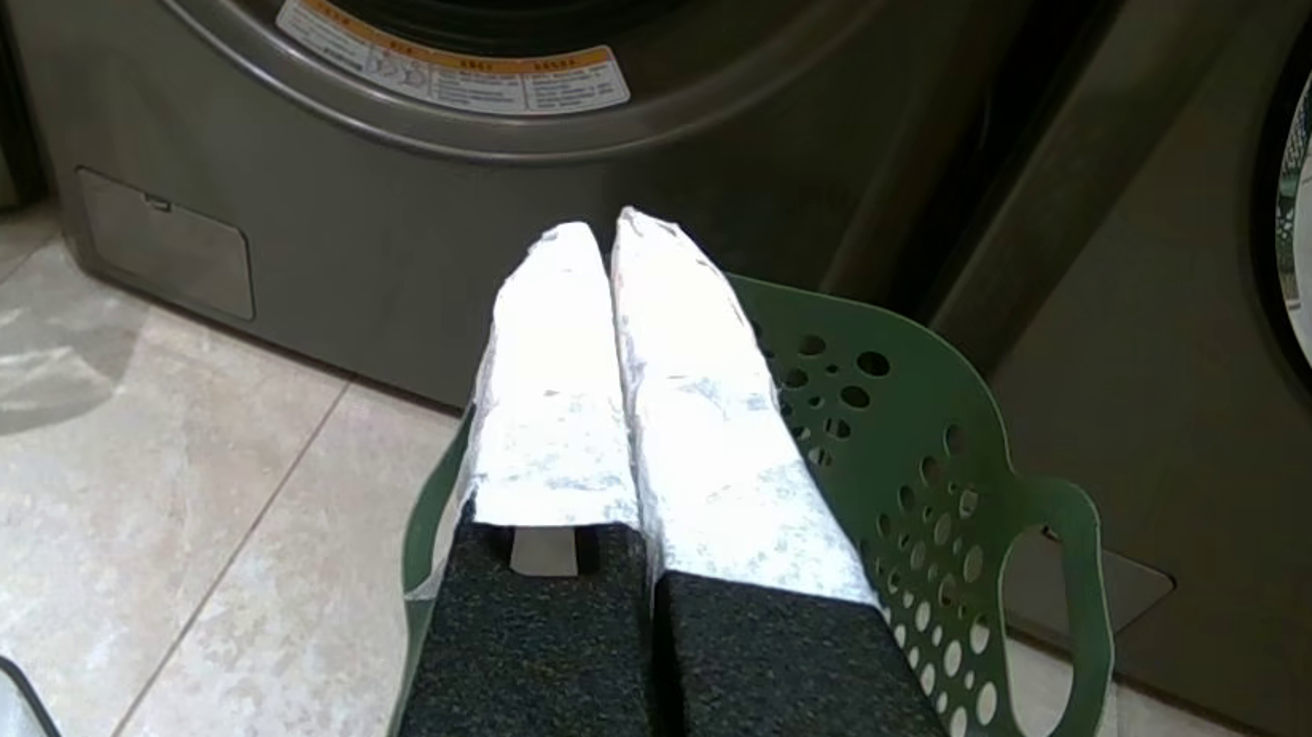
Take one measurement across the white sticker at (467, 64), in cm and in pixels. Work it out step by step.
Real size: about 25.2 cm
Endpoints: (277, 26), (628, 97)
Size in the image = sqrt((628 - 277)^2 + (97 - 26)^2) = 358 px
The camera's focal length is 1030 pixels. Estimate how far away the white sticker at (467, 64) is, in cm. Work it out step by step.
Depth = focal length * real size / size in the image = 1030 * 25.2 / 358 = 72.5 cm
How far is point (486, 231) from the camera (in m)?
0.747
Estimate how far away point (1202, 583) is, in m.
0.712
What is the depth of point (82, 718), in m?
0.708
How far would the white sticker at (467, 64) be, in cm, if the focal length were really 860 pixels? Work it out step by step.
Depth = focal length * real size / size in the image = 860 * 25.2 / 358 = 60.5 cm
